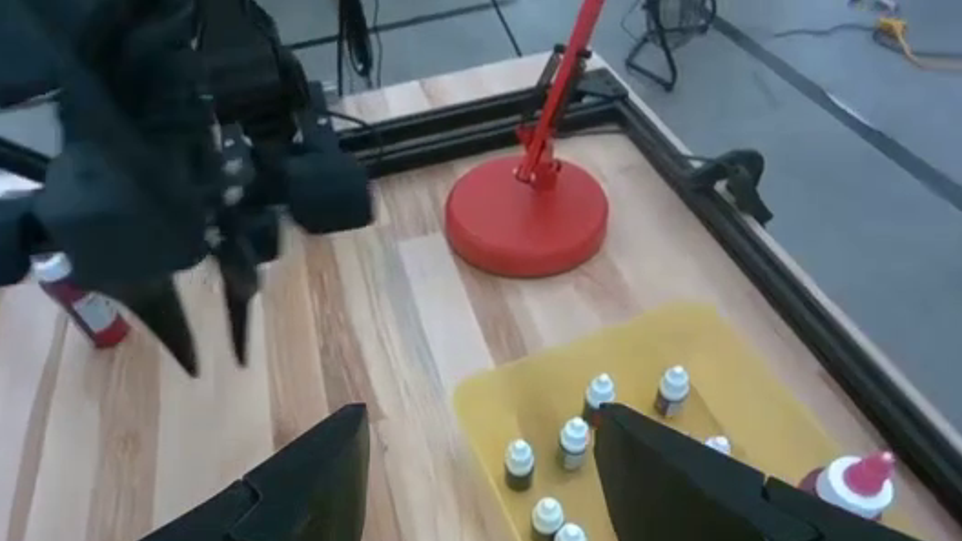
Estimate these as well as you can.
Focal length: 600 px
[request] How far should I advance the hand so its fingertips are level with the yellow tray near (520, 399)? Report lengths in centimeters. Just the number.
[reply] 29.3
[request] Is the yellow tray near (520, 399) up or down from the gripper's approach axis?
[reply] down
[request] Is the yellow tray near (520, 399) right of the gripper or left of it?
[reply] right
